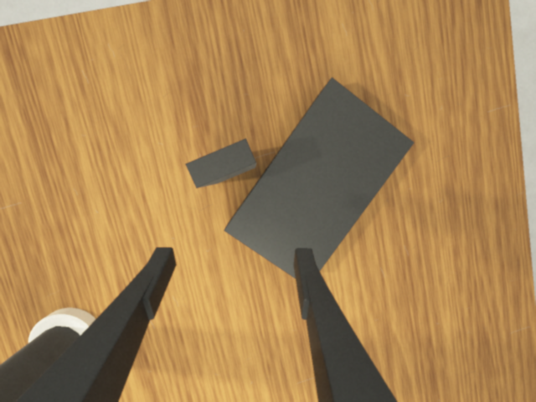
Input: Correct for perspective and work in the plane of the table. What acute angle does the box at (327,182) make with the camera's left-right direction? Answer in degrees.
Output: Roughly 55°
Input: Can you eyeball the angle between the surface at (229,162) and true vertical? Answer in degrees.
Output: Roughly 90°
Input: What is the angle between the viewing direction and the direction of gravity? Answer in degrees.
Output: Roughly 7°
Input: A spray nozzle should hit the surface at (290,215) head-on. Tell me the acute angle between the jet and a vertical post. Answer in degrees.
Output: Roughly 0°
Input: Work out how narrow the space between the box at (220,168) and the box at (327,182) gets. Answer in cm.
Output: Roughly 1.3 cm
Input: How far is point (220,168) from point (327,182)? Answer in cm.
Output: Roughly 14.7 cm
